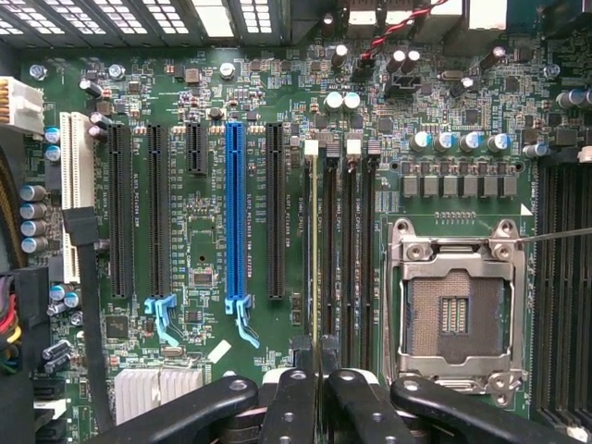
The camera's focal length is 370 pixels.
How far back from the lens is the processor socket at (458, 315)? About 0.195 m from the camera.
Quick check: how far is the processor socket at (458, 315) from the motherboard at (204, 232)? They're about 0.143 m apart.
how far between pixel (104, 151) and pixel (254, 27) Roughly 0.102 m in a straight line.
For this image, determine the depth of pixel (100, 177). Its depth is about 0.194 m.
Tell me the distance from the viewpoint to pixel (18, 61). Its depth is about 0.191 m.
